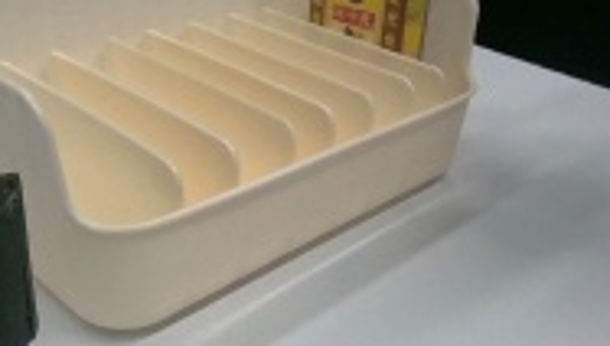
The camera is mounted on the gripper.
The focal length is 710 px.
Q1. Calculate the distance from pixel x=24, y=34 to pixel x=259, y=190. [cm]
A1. 13.7 centimetres

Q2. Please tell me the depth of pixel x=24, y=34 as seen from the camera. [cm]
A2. 30.7 centimetres

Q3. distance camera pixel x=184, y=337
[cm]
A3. 25.2 centimetres

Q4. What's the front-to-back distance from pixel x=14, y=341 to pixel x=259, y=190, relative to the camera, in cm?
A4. 16.7 centimetres

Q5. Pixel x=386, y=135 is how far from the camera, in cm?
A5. 30.0 centimetres

